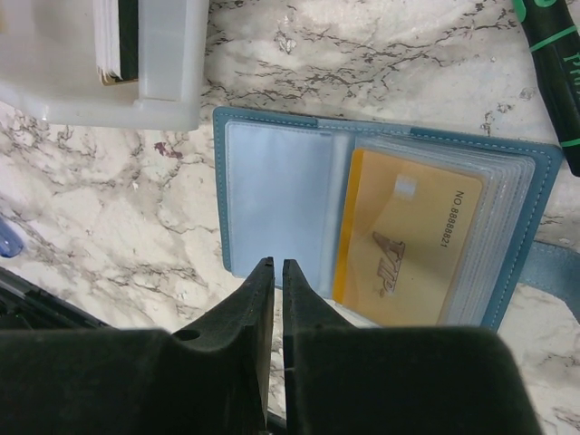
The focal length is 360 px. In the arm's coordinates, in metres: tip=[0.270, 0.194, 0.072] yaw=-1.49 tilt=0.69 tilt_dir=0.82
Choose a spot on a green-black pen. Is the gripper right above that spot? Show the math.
Green-black pen: pixel (546, 22)
Spot straight below the gripper: (321, 230)
Error right in the image ≈ 0.079 m
Error up in the image ≈ 0.089 m
Image right, in the arm's axes = (cos(yaw), sin(yaw)) = (cos(-1.49), sin(-1.49)) = (0.081, -0.997)
Image up, in the arm's axes = (-sin(yaw), cos(yaw)) = (0.997, 0.081)
Move = error right × image right + error up × image up = 0.079 × (0.081, -0.997) + 0.089 × (0.997, 0.081) = (0.095, -0.072) m
Target = tip + move = (0.270, 0.194) + (0.095, -0.072) = (0.365, 0.122) m
Length of the move = √(0.095² + (-0.072)²) = 0.119 m
Lined up (within 0.02 m)? 0.119 ≥ 0.02, so no
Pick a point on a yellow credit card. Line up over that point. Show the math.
Yellow credit card: pixel (410, 210)
Spot straight below the gripper: (321, 230)
Error right in the image ≈ 0.045 m
Error up in the image ≈ 0.021 m
Image right, in the arm's axes = (cos(yaw), sin(yaw)) = (cos(-1.49), sin(-1.49)) = (0.081, -0.997)
Image up, in the arm's axes = (-sin(yaw), cos(yaw)) = (0.997, 0.081)
Move = error right × image right + error up × image up = 0.045 × (0.081, -0.997) + 0.021 × (0.997, 0.081) = (0.025, -0.043) m
Target = tip + move = (0.270, 0.194) + (0.025, -0.043) = (0.295, 0.151) m
Length of the move = √(0.025² + (-0.043)²) = 0.050 m
Lined up before the move (within 0.02 m)? 0.050 ≥ 0.02, so no
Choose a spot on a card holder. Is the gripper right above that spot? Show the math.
Card holder: pixel (283, 165)
Spot straight below the gripper: (321, 230)
Error right in the image ≈ -0.017 m
Error up in the image ≈ 0.034 m
Image right, in the arm's axes = (cos(yaw), sin(yaw)) = (cos(-1.49), sin(-1.49)) = (0.081, -0.997)
Image up, in the arm's axes = (-sin(yaw), cos(yaw)) = (0.997, 0.081)
Move = error right × image right + error up × image up = -0.017 × (0.081, -0.997) + 0.034 × (0.997, 0.081) = (0.033, 0.020) m
Target = tip + move = (0.270, 0.194) + (0.033, 0.020) = (0.303, 0.214) m
Length of the move = √(0.033² + 0.020²) = 0.039 m
Lined up (within 0.02 m)? 0.039 ≥ 0.02, so no
